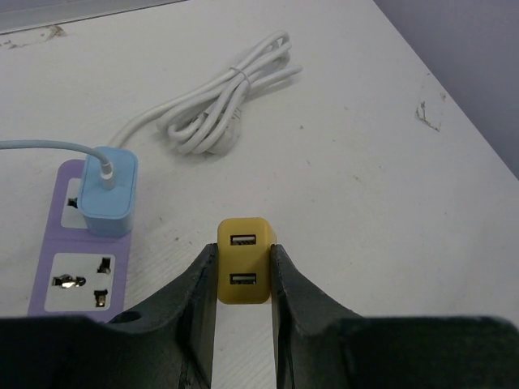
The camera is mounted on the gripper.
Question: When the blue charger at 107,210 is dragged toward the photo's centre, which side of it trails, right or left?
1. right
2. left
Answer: 2

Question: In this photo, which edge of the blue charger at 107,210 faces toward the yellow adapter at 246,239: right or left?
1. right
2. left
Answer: 1

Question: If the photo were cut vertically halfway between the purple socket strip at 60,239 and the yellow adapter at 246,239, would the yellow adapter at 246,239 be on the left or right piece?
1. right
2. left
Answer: 1

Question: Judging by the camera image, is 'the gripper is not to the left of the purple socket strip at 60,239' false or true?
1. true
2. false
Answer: 1

